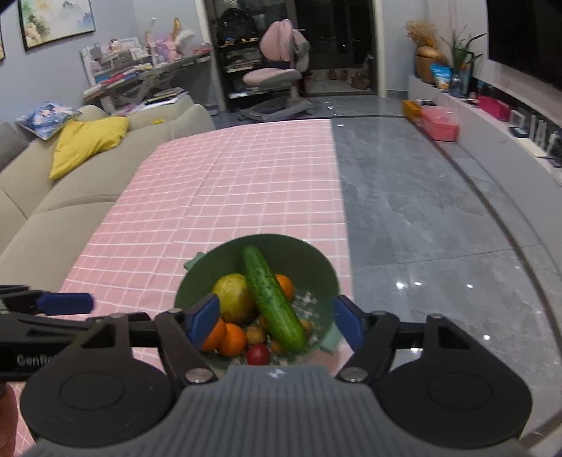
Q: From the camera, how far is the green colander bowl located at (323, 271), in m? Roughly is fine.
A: Approx. 0.32 m.
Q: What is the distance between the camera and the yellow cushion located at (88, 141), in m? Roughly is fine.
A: Approx. 1.05 m.
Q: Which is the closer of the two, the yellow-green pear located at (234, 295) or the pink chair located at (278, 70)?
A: The yellow-green pear.
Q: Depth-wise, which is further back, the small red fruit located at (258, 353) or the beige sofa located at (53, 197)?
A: The beige sofa.
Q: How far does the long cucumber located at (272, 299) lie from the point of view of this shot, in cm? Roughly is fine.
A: Approx. 29 cm.
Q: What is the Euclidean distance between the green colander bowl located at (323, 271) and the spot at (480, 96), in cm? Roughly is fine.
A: Approx. 208 cm.
